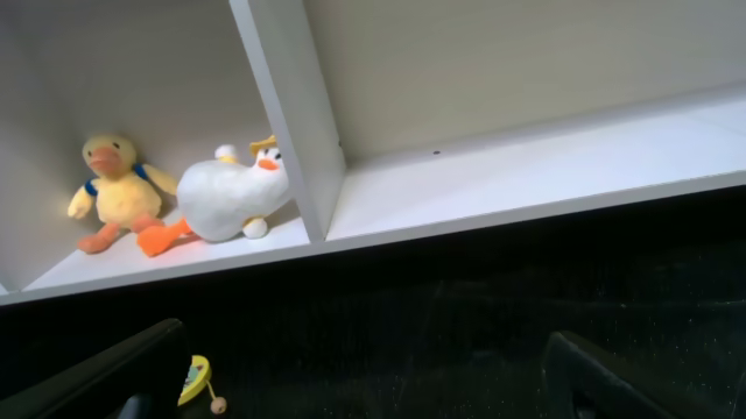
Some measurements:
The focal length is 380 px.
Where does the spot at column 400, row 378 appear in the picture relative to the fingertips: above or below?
Below
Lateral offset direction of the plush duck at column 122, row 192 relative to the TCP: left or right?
Left
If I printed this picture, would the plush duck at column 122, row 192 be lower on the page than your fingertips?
No
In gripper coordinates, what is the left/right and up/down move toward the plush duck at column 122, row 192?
28.1 cm left / 10.5 cm down
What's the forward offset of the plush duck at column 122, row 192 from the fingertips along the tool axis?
~30.2 cm
